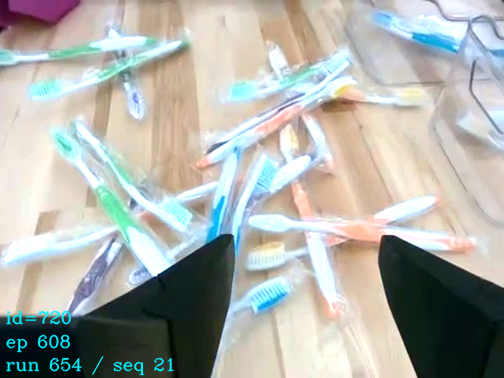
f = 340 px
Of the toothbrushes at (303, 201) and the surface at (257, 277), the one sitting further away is the toothbrushes at (303, 201).
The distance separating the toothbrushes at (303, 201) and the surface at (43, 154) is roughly 24.2 cm.
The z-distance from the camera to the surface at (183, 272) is 7.8 cm.
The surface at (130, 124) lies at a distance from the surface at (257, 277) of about 20.6 cm.
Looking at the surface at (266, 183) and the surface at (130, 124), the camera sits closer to the surface at (266, 183).
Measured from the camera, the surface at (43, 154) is 32.6 cm away.
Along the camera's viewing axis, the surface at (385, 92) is 38.4 cm out.
